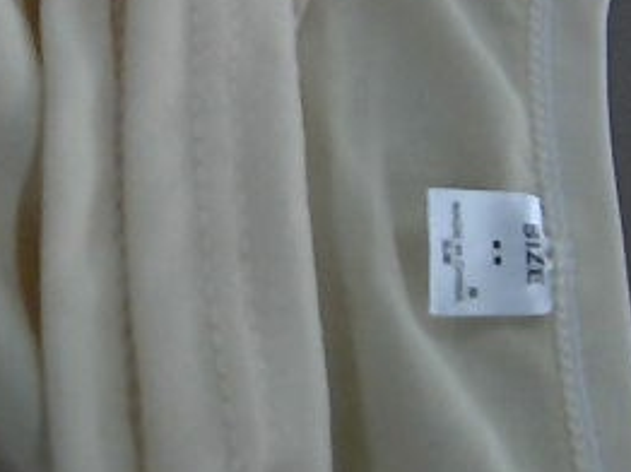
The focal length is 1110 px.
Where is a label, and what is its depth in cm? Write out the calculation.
Position in the image: (487, 234)
Edge pixels: (487, 192), (490, 317)
Size in the image = √((490 - 487)² + (317 - 192)²) = 125 px
True size ≈ 2.0 cm
Distance = focal length × true size / size in the image = 1110 × 2.0 / 125 = 17.8 cm
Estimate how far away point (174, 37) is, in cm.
16.7
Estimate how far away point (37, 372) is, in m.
0.155
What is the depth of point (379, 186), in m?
0.181
